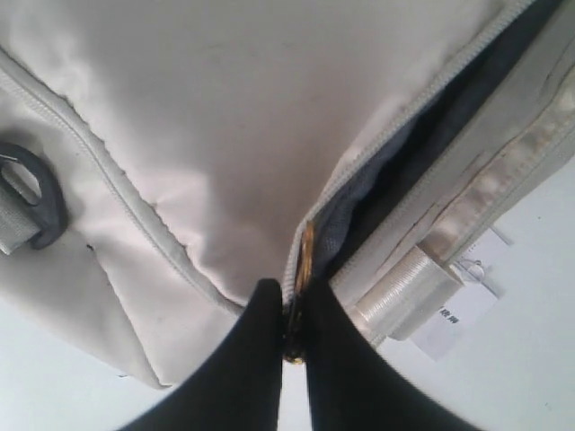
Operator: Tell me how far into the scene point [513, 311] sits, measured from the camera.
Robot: Seen from the camera, point [513, 311] lies at a depth of 0.350 m.
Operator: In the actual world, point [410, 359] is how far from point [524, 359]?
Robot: Between point [410, 359] and point [524, 359], the distance is 0.088 m.
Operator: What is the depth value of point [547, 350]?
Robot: Point [547, 350] has a depth from the camera of 0.351 m.
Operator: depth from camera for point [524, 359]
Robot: The camera sees point [524, 359] at a depth of 0.354 m.
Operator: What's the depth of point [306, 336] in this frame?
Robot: Point [306, 336] lies at roughly 0.088 m from the camera.
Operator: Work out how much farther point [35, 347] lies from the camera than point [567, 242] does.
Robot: The difference in camera distance, point [35, 347] minus point [567, 242], is 0.052 m.
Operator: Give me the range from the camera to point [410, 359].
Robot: From the viewpoint of this photo, point [410, 359] is 0.365 m away.
